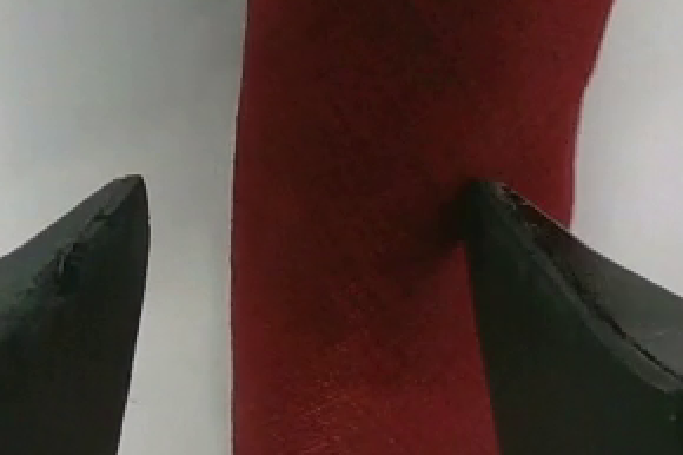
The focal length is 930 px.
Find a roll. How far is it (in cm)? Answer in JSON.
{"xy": [432, 17], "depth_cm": 13.8}
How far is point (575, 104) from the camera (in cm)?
15.5
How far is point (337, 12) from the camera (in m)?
0.138
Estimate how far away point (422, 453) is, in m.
0.160
